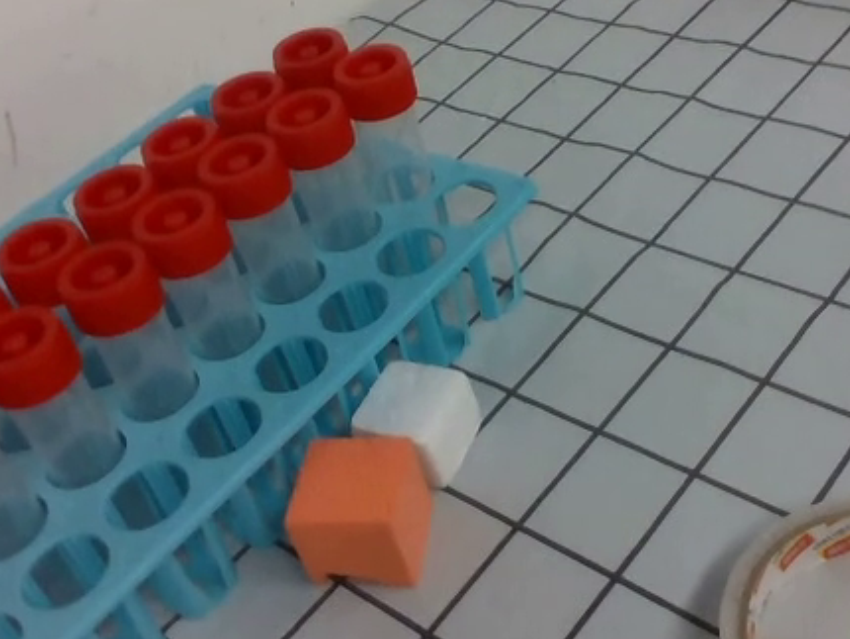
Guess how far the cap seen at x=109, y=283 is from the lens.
37.4 cm.
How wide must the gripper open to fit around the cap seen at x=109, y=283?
2.7 cm.
